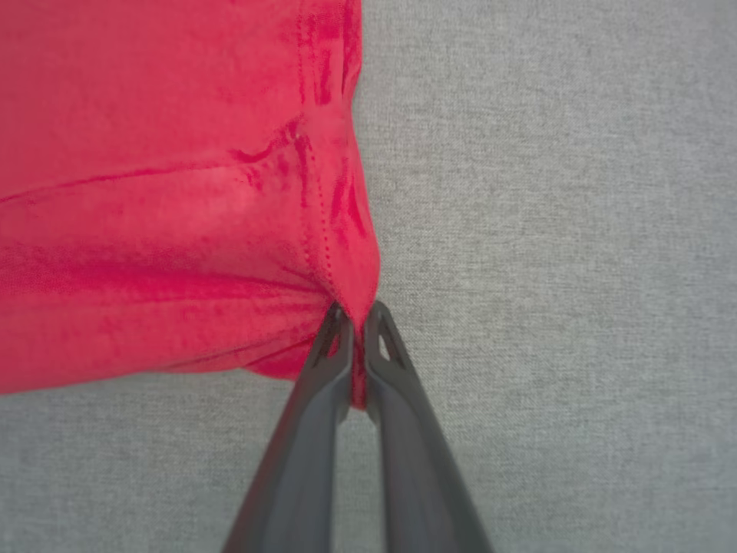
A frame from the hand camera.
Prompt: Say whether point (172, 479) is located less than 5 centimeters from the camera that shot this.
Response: no

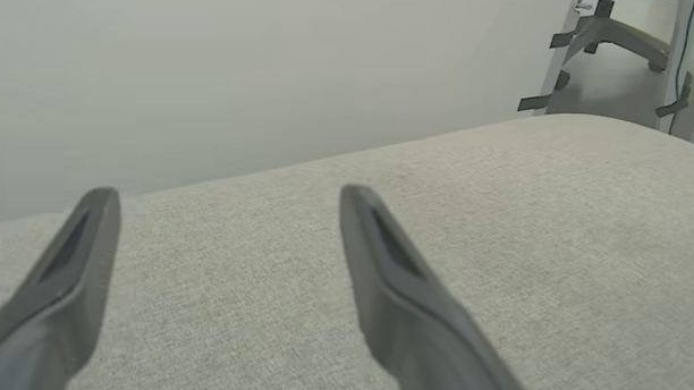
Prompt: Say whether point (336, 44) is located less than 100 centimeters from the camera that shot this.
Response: yes

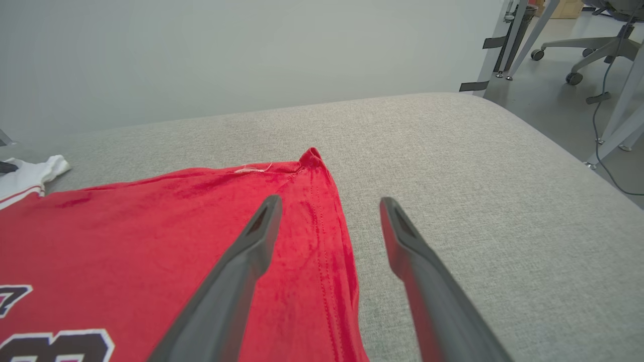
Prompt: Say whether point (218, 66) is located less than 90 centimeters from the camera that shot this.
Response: yes

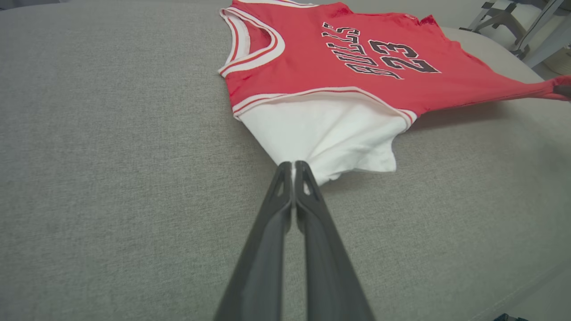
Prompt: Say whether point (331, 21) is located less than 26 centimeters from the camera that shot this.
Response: no

